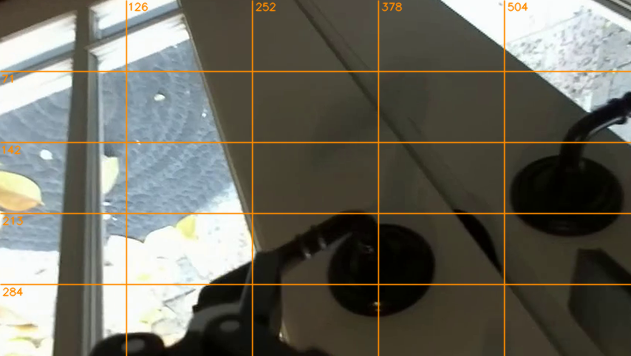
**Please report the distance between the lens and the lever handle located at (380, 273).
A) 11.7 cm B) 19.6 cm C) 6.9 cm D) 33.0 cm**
D

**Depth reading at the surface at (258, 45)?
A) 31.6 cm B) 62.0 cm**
B

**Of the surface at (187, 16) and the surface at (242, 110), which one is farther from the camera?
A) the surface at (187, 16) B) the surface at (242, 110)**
A

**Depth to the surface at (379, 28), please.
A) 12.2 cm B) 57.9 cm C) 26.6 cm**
B

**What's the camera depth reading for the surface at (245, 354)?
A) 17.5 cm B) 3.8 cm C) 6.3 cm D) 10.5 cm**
D

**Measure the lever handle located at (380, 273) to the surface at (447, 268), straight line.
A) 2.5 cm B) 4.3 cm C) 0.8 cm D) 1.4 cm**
B

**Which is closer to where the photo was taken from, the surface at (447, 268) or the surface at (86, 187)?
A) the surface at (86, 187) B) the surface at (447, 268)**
B

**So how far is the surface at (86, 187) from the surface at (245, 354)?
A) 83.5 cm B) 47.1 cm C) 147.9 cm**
B

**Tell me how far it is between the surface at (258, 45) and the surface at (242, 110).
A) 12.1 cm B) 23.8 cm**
A

